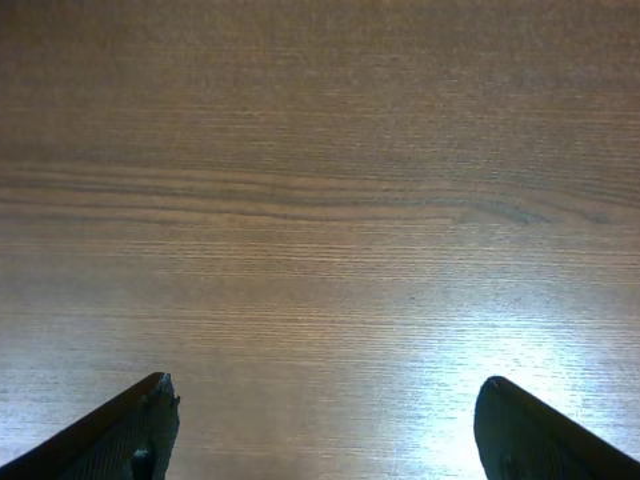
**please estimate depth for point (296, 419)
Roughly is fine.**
approx. 0.32 m

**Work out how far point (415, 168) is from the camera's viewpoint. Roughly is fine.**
approx. 0.28 m

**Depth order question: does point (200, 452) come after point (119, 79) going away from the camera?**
yes

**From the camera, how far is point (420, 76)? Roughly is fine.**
approx. 0.27 m

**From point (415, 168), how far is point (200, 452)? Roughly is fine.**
approx. 0.26 m

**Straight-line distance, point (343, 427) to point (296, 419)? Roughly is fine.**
approx. 0.04 m

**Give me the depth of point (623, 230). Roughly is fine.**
approx. 0.29 m

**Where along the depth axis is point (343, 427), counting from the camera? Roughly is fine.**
approx. 0.32 m

